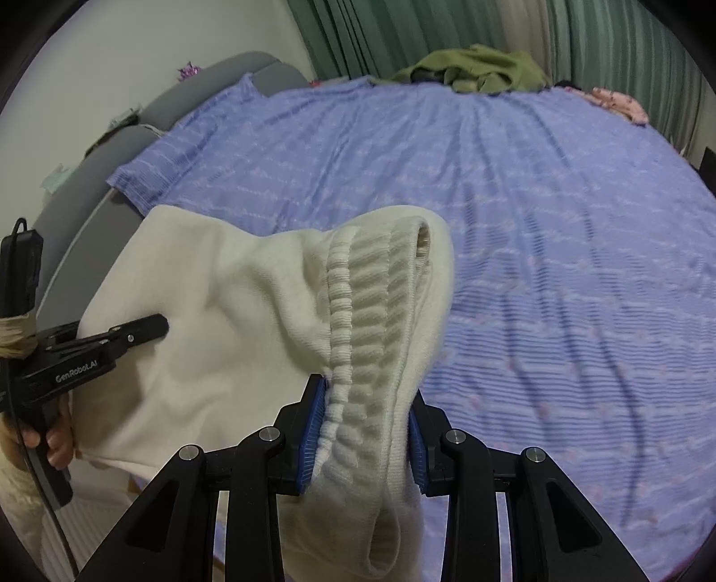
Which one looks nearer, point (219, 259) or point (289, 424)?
point (289, 424)

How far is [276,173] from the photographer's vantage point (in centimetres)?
51.5

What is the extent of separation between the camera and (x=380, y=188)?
1.530 feet

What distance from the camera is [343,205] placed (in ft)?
1.53

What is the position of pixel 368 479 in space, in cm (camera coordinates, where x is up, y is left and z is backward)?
(-5.4, -0.2, -7.6)

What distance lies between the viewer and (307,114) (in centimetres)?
64.3

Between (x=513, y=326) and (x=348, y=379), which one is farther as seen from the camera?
(x=513, y=326)

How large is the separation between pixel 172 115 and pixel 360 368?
3.561 ft

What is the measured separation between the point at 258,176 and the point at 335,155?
0.19m

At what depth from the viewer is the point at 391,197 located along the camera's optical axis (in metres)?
0.45

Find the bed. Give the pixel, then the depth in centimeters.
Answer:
[559, 268], 30.6 centimeters

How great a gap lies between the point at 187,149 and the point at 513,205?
85.8cm

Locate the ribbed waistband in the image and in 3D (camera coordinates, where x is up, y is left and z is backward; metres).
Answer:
[358, 313], at (-0.002, 0.001, -0.116)

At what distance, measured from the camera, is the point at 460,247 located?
1.192 feet

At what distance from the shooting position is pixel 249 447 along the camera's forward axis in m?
0.07

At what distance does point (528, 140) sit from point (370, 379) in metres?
0.65

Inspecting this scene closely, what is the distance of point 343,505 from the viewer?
0.07m

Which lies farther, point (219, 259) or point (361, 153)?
point (361, 153)

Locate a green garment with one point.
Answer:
[474,67]

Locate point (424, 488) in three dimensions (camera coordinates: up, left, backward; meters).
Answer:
(-0.052, -0.018, -0.066)
